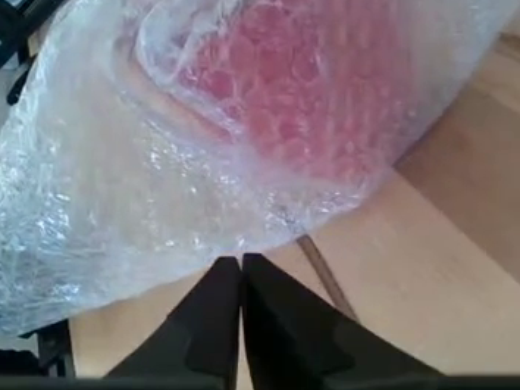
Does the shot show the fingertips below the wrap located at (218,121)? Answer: yes
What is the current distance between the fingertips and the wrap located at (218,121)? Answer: 43 mm
